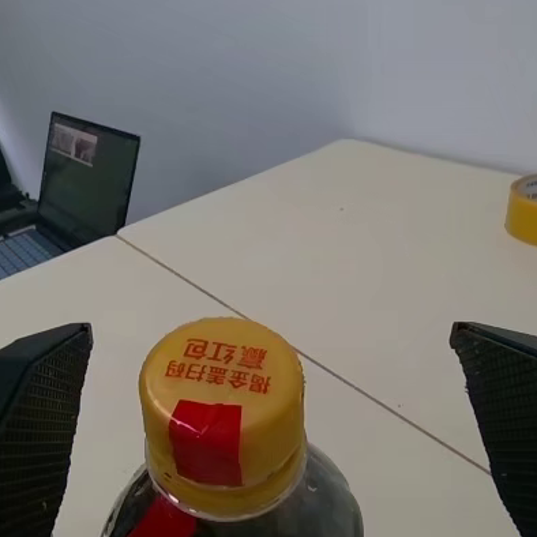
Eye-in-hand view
- the yellow cap at pixel [221, 380] aperture needed: 3 centimeters
- Euclidean distance the bottle at pixel [237, 521] to the yellow cap at pixel [221, 380]: 3 centimeters
